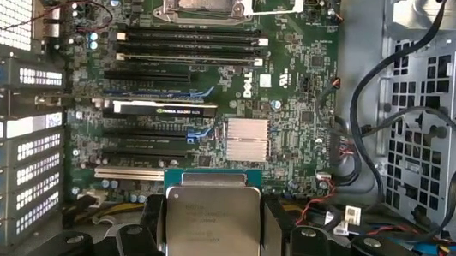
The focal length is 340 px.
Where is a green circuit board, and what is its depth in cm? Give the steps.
Location: (207, 72)
Endpoints: (65, 48), (337, 54)
Span in the image = √((337 − 65)² + (54 − 48)²) = 272 px
Real span ≈ 28.8 cm
Distance = focal length × real span / span in the image = 340 × 28.8 / 272 = 36.0 cm
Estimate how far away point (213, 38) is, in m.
0.354
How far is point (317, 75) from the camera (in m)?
0.357
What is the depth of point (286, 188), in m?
0.361
